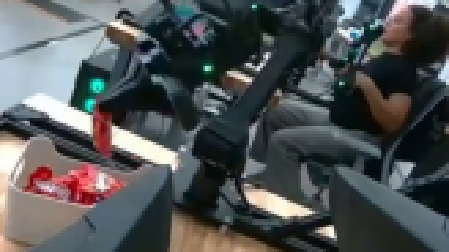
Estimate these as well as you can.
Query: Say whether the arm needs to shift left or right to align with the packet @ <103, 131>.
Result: left
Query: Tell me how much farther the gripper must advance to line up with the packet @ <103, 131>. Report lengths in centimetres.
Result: 37.1 centimetres
